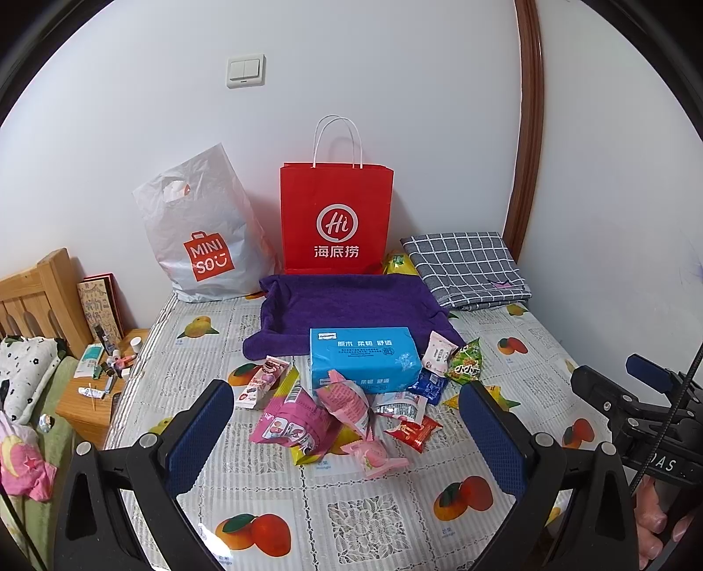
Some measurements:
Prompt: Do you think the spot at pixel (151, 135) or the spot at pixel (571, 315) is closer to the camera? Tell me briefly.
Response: Should be the spot at pixel (151, 135).

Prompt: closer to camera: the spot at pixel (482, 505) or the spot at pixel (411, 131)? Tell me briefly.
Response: Looks like the spot at pixel (482, 505).

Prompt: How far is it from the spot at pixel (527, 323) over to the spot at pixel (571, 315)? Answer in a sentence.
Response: They're about 7.6 inches apart.

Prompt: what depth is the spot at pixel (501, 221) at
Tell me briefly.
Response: Roughly 29.3 inches from the viewpoint.

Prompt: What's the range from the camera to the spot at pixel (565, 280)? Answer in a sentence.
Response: It's about 22.7 inches away.

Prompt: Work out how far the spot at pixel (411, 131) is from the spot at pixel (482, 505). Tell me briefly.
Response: 29.8 inches or so.

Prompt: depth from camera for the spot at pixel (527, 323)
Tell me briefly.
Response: Around 21.5 inches.

